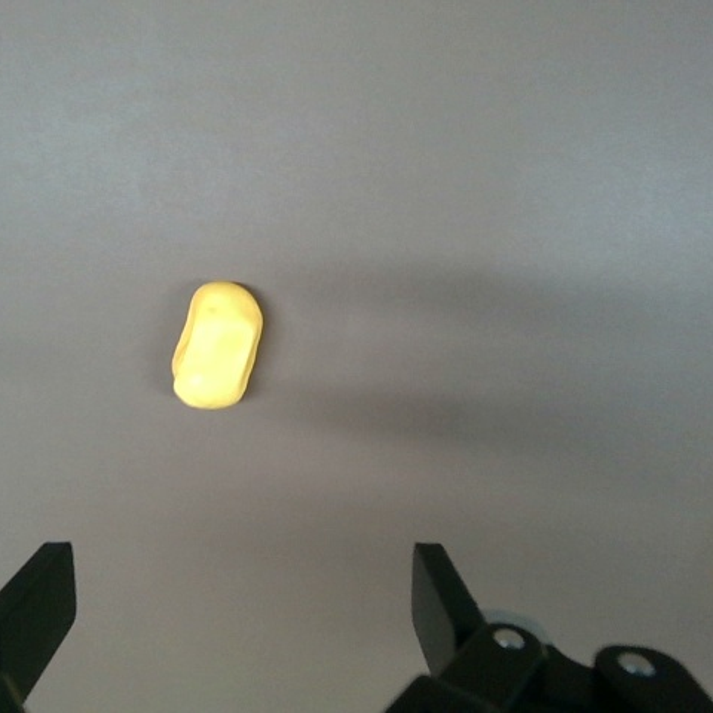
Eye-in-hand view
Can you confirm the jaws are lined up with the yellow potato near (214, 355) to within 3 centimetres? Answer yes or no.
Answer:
no
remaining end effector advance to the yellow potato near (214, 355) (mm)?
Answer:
About 215 millimetres.
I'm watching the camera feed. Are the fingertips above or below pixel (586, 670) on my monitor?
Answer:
Above.
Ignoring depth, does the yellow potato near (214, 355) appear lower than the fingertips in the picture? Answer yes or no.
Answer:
No.
